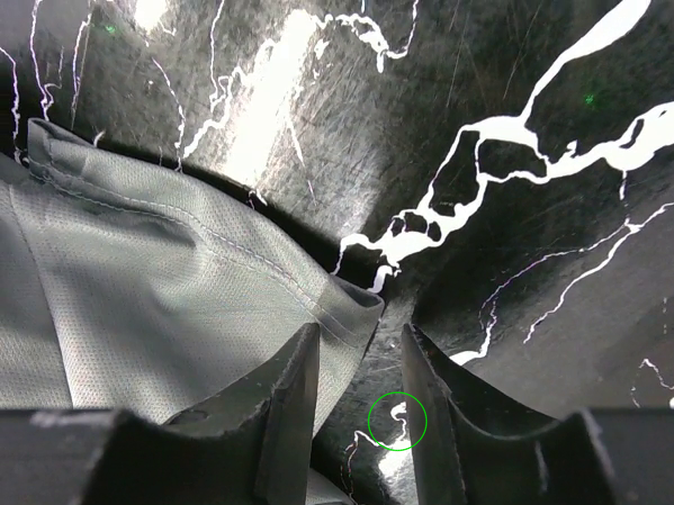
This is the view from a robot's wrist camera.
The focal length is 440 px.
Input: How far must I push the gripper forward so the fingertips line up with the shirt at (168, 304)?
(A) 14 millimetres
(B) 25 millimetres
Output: (A)
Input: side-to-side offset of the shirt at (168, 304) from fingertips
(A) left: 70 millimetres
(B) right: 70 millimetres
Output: (A)
